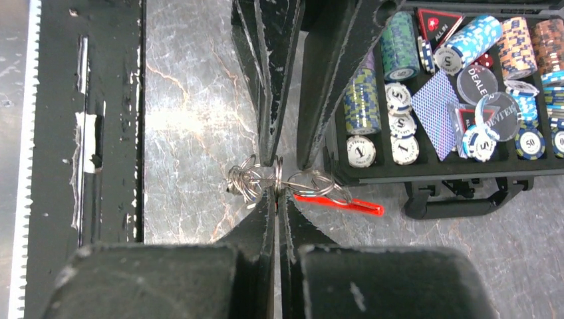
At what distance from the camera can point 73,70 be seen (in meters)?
0.342

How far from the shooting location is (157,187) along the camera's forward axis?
34.1 cm

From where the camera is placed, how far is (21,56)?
1.106ft

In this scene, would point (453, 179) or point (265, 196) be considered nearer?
point (265, 196)

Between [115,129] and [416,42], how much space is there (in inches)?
14.54

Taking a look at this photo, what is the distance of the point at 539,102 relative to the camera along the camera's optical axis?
35.2 cm

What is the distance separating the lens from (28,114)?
33.0cm

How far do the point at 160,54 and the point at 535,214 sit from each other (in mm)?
545

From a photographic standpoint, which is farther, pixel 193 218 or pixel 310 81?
pixel 193 218

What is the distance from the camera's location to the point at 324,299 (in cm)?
3.0

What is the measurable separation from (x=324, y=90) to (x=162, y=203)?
0.280 meters

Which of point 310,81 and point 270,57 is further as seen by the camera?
point 310,81

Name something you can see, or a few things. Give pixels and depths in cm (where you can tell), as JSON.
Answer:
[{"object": "clear dealer button", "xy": [475, 80]}, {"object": "tabletop", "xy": [193, 100], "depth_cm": 35.8}, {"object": "red tag", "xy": [339, 203]}, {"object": "keyring", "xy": [293, 183]}, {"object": "black case", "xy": [399, 178], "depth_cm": 31.5}]

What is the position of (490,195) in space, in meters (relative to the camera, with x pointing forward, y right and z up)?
(0.367, 0.270, -0.045)

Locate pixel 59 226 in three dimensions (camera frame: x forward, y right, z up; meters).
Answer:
(0.320, -0.248, -0.075)

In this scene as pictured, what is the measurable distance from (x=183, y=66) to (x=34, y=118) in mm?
180

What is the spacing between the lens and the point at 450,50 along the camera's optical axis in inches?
12.69

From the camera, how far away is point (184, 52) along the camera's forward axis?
364mm
